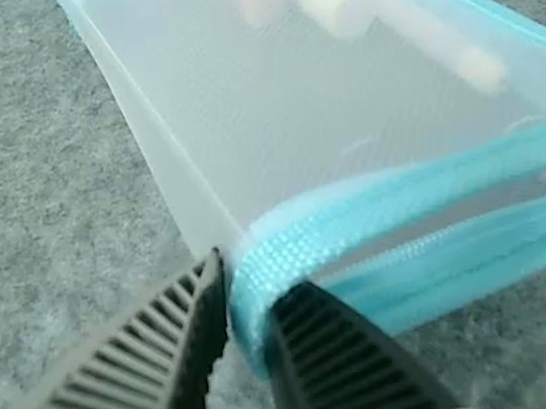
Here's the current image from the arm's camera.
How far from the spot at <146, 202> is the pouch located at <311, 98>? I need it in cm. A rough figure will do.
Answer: 7
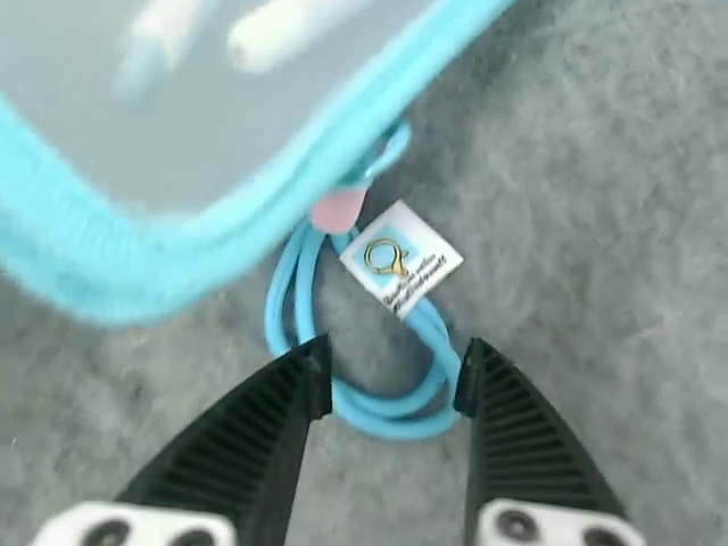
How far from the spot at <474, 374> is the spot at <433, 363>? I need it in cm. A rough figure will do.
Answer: 6
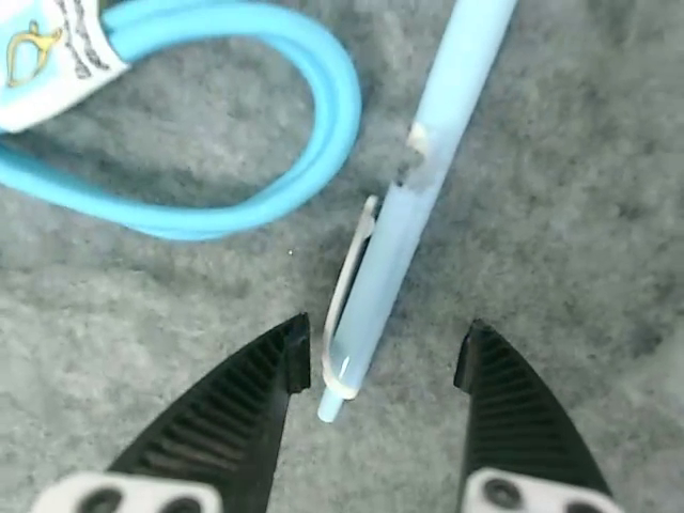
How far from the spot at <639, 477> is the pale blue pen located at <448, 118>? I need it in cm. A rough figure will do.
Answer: 11
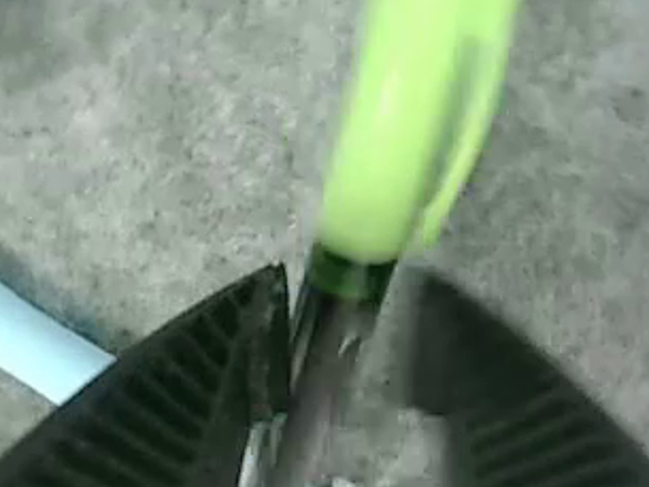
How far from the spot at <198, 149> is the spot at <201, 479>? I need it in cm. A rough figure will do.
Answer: 7
